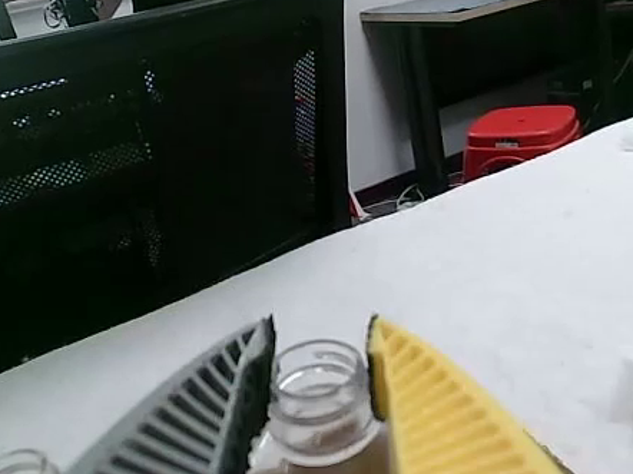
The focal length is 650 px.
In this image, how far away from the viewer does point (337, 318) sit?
1.283ft

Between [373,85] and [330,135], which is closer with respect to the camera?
[330,135]

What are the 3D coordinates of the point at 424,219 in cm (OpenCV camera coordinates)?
(8.2, -1.3, 48.9)

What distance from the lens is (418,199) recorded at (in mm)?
2376

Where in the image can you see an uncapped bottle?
(314, 411)

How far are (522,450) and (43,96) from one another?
45.3 centimetres

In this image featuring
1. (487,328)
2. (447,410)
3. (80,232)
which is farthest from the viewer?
(80,232)

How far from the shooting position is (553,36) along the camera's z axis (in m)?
2.41

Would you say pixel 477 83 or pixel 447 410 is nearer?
pixel 447 410

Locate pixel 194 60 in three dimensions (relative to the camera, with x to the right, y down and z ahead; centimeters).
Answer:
(-9.6, -13.8, 50.6)

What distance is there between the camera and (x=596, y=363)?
0.30 meters

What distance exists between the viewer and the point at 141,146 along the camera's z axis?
52.7 centimetres

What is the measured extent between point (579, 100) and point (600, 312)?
2.22 meters

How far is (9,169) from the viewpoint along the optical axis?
490 millimetres

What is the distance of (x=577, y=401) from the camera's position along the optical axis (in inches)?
11.20

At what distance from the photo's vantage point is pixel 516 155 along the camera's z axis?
5.394 ft

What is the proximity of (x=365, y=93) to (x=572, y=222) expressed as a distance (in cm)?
197.1

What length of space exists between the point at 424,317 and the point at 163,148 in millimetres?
279
